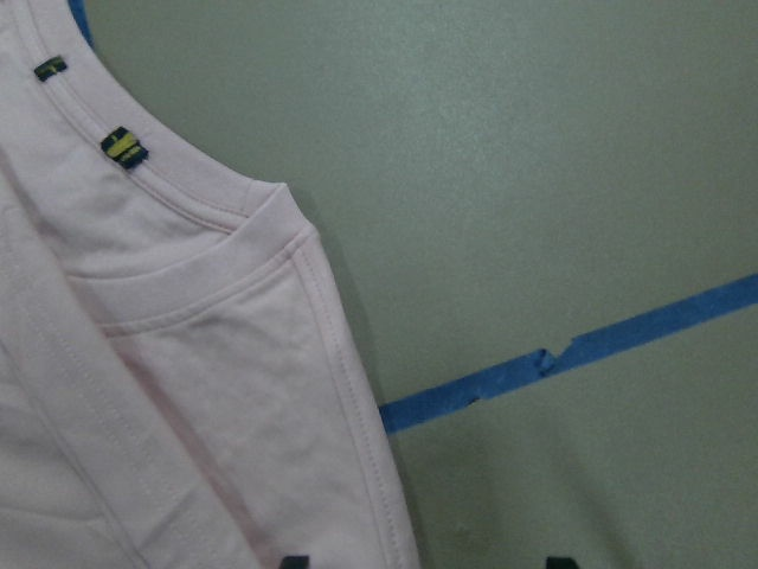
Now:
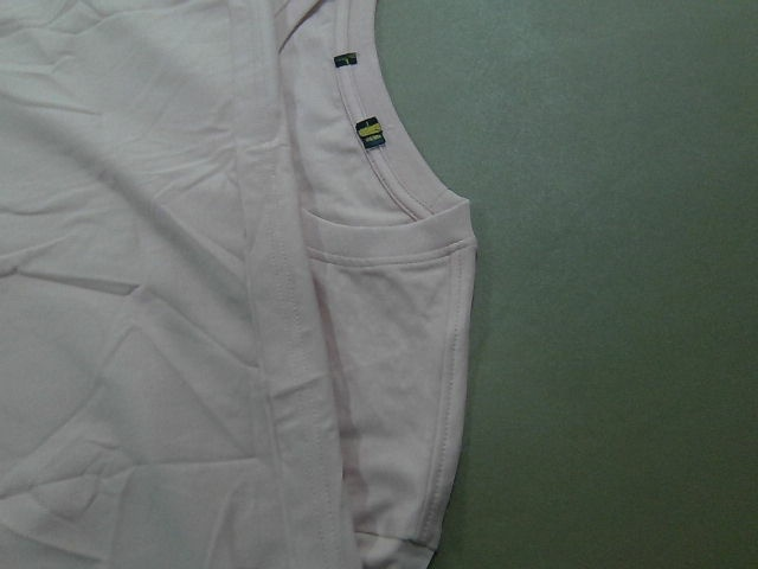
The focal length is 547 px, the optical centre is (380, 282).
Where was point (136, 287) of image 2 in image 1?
out of view
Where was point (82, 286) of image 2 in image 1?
out of view
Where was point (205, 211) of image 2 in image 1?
out of view
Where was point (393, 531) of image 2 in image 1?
out of view
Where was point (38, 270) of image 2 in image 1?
out of view
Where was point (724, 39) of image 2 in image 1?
out of view
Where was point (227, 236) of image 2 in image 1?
out of view
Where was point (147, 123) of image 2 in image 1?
out of view
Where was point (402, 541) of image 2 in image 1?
out of view
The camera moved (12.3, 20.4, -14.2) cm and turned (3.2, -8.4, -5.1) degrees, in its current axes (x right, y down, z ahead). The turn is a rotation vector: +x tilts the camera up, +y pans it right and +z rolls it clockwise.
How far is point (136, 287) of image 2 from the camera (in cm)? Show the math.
Match in image 1: out of view, so can't triangulate
Estimated depth ≈ 28.0 cm
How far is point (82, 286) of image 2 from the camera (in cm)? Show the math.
Match in image 1: out of view, so can't triangulate
Estimated depth ≈ 28.5 cm
